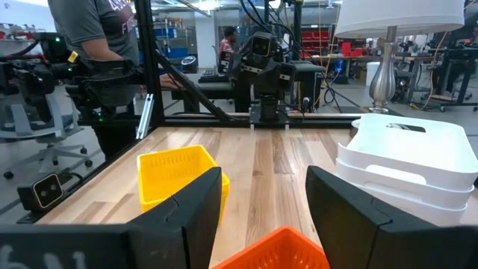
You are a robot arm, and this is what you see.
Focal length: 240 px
Q: How far is it, along the gripper's heading, from the fingertips to the orange basket at (284,250)?
A: 0.098 meters
Q: I'm the arm. In my wrist camera, how far is the white basket at (392,182) above or below where I'm pointing?
A: down by 0.090 meters
Q: How deep is the white basket at (392,182) relative to the fingertips, in the gripper's pointing direction?
A: 0.141 meters
Q: Tell me the up/down offset of the orange basket at (284,250) relative to the end effector's line of sight in the wrist image.
A: down by 0.145 meters
Q: What's the distance from my viewpoint to the yellow basket at (172,167)?
A: 0.440 meters
Q: Is the target, the white basket at (392,182), left or right of where the fingers are?
A: right
